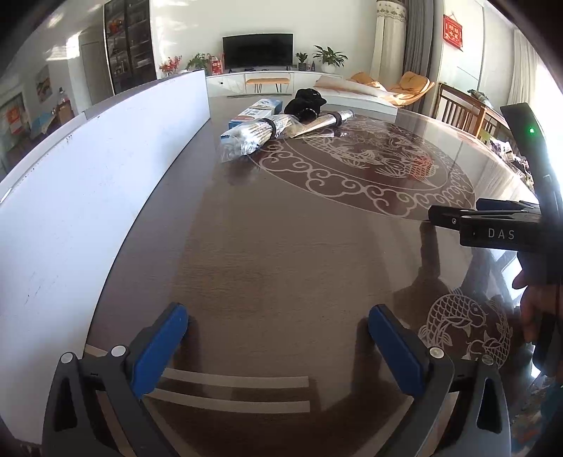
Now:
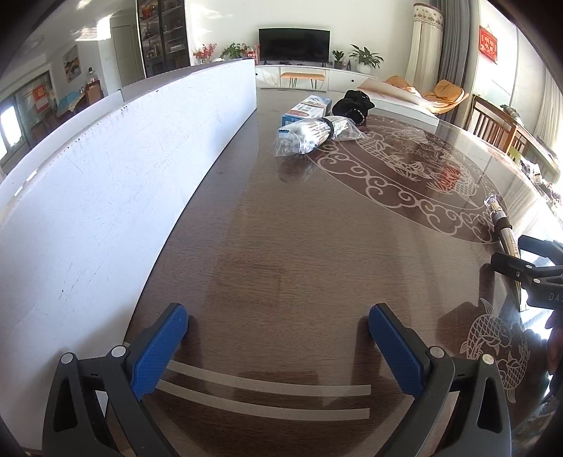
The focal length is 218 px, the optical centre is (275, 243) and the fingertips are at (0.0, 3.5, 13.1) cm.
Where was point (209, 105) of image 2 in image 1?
[156, 120]
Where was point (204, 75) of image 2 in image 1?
[152, 92]
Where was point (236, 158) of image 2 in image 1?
[187, 169]
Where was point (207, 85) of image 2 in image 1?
[154, 101]
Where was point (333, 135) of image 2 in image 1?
[276, 134]
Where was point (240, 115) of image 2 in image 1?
[191, 126]
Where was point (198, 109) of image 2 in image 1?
[144, 126]
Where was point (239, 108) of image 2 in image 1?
[188, 120]
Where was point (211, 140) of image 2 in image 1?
[158, 153]
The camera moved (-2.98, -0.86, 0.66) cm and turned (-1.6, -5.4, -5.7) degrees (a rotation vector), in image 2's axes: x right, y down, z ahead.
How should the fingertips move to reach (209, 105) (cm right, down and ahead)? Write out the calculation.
In image 1: (156, 120)
Lens distortion: too large to triangulate
Depth ≈ 16.7 cm
Right of the camera ≈ -6.2 cm
Down from the camera ≈ -13.0 cm
Offset = (right, down, depth) − fingertips = (-6.2, -13.0, 16.7) − (0.0, 3.5, 13.1) = (-6.2, -16.5, 3.6) cm
Between the fingers? no
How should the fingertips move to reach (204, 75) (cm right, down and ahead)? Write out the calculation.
In image 1: (152, 92)
Lens distortion: too large to triangulate
Depth ≈ 14.0 cm
Right of the camera ≈ -6.2 cm
Down from the camera ≈ -14.7 cm
Offset = (right, down, depth) − fingertips = (-6.2, -14.7, 14.0) − (0.0, 3.5, 13.1) = (-6.2, -18.2, 0.9) cm
Between the fingers? no
